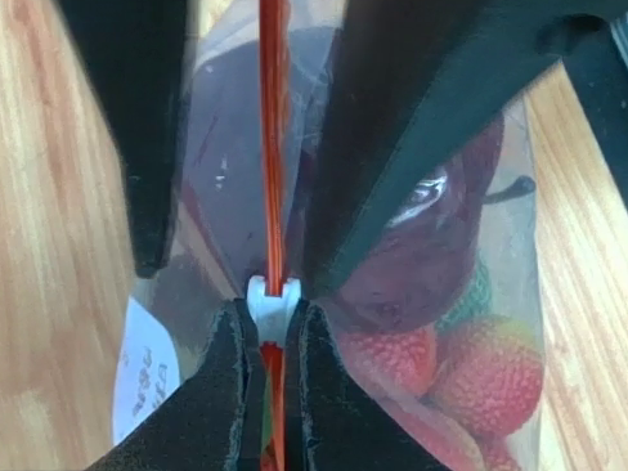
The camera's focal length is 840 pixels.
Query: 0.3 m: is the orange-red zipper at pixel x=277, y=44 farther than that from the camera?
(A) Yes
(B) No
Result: B
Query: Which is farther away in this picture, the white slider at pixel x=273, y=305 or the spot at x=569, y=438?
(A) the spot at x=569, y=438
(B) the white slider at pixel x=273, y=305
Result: A
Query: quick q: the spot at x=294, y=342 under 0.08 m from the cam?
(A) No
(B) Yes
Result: A
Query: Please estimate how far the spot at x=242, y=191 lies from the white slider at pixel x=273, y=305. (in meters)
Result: 0.027 m
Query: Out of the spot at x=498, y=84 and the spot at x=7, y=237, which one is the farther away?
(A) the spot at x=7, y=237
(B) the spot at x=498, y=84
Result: A
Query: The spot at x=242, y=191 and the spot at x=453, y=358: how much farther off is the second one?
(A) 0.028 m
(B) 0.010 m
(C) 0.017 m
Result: A
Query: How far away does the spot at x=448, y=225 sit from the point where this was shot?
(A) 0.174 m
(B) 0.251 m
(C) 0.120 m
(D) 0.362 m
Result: A
